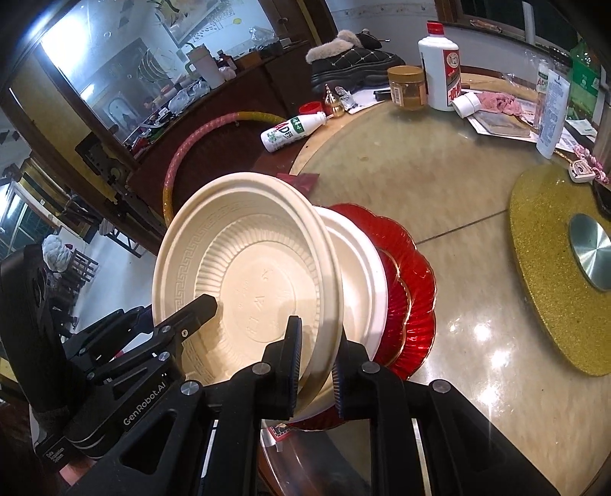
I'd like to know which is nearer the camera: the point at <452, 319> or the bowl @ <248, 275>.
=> The bowl @ <248, 275> is the nearer one.
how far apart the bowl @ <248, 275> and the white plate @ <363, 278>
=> About 7.9 cm apart.
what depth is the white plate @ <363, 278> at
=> Looks like 15.0 cm.
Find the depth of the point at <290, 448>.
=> 19.7 cm, roughly.
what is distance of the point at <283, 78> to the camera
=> I'd say 101.0 cm.
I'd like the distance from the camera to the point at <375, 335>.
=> 13.3 cm, roughly.
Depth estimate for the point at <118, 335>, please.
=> 12.7 cm.
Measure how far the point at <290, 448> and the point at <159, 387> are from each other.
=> About 19.2 cm, straight-line.
